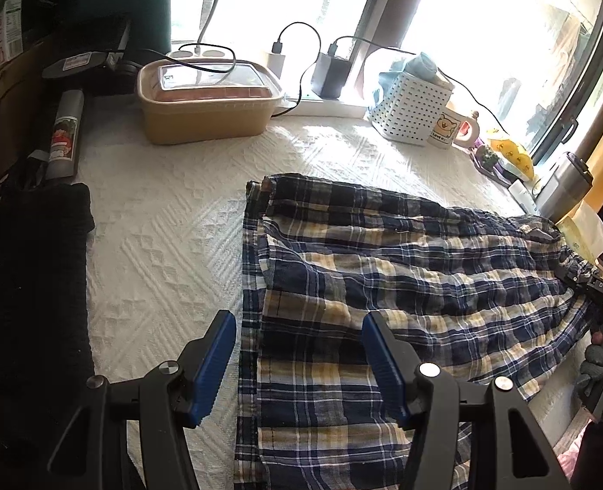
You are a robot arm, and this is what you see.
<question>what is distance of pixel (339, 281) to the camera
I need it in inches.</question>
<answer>6.4 inches</answer>
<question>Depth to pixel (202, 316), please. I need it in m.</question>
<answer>0.159 metres</answer>
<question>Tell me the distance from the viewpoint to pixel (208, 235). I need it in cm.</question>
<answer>19.6 centimetres</answer>
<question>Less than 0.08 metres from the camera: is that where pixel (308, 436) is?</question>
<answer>no</answer>
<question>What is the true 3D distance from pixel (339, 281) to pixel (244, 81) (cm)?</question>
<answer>24.1 centimetres</answer>
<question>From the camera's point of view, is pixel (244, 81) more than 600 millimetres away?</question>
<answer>no</answer>
